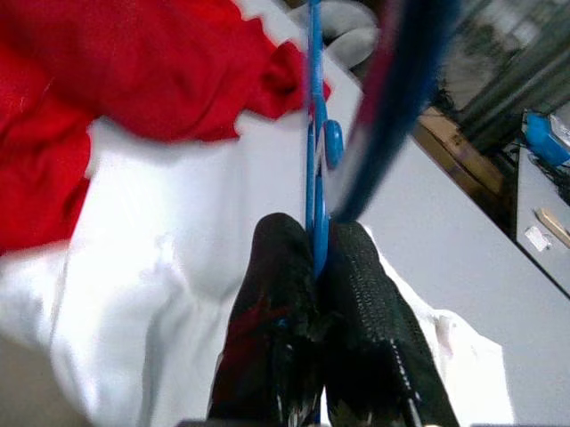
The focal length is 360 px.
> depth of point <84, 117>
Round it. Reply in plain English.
Point <84, 117> is at a depth of 26 centimetres.
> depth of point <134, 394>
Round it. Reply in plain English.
Point <134, 394> is at a depth of 18 centimetres.
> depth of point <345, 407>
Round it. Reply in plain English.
Point <345, 407> is at a depth of 6 centimetres.
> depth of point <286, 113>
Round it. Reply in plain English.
Point <286, 113> is at a depth of 41 centimetres.
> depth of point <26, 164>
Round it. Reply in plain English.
Point <26, 164> is at a depth of 21 centimetres.
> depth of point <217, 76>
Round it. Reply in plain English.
Point <217, 76> is at a depth of 35 centimetres.
